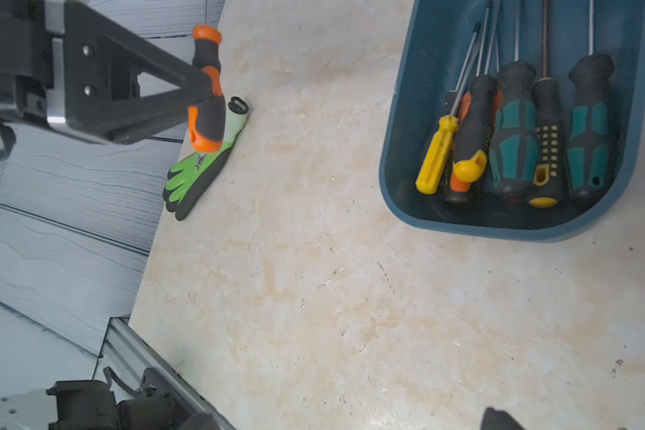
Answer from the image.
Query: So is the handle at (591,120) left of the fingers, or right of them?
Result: In the photo, the handle at (591,120) is found to the right of the gripper.
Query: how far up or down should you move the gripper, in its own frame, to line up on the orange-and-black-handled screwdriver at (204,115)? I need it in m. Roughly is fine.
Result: For the arm to point straight at the orange-and-black-handled screwdriver at (204,115), its up/down shift in the gripper's frame is 0.05 m up.
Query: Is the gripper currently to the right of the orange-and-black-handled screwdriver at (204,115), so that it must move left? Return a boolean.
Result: True
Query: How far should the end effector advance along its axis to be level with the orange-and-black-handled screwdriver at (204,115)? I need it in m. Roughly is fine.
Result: The forward offset of the orange-and-black-handled screwdriver at (204,115) from the gripper's fingertips along the approach axis is 0.17 m.
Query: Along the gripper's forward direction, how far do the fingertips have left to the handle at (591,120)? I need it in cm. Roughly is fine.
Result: Measured along the approach axis, the fingertips are short of the handle at (591,120) by 17 cm.
